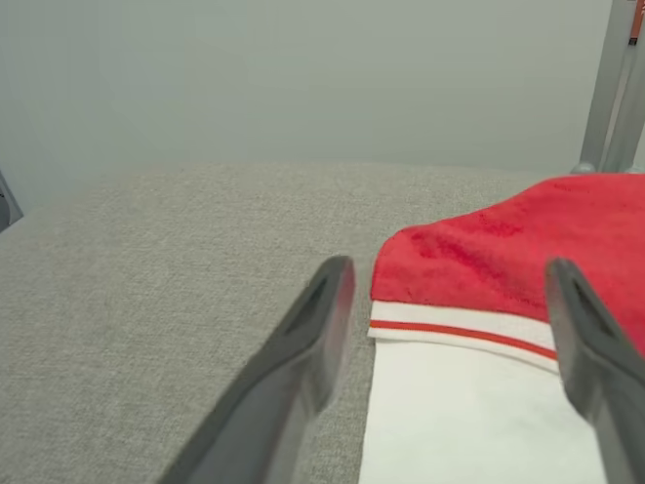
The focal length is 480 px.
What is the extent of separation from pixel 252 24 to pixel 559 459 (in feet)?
2.133

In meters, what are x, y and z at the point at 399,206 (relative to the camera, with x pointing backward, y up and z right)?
(-0.332, 0.025, 0.054)

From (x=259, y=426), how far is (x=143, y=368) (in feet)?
0.616

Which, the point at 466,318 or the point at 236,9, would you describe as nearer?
the point at 466,318

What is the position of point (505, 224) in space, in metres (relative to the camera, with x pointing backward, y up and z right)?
(-0.227, 0.009, 0.091)

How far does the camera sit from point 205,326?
25.7 cm

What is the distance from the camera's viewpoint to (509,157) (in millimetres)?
666

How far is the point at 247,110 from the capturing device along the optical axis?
2.431 ft

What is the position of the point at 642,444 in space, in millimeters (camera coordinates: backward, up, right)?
(-58, -29, 44)

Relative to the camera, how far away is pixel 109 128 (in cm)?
82.2

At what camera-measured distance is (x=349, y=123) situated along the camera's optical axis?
707 mm

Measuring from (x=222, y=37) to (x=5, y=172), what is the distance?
1.614 ft

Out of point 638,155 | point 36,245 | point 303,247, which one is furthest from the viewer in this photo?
point 638,155

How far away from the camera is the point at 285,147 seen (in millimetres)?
753

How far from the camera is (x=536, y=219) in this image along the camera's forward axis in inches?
8.82

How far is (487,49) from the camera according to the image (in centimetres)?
59.4

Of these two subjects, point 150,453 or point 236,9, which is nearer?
point 150,453

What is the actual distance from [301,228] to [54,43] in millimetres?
633

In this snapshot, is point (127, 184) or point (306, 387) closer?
point (306, 387)

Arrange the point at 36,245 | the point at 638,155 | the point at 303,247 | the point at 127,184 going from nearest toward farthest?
the point at 303,247 → the point at 36,245 → the point at 127,184 → the point at 638,155

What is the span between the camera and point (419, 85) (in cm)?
64.7

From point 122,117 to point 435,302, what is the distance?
713 mm

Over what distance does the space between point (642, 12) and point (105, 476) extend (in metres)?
0.675
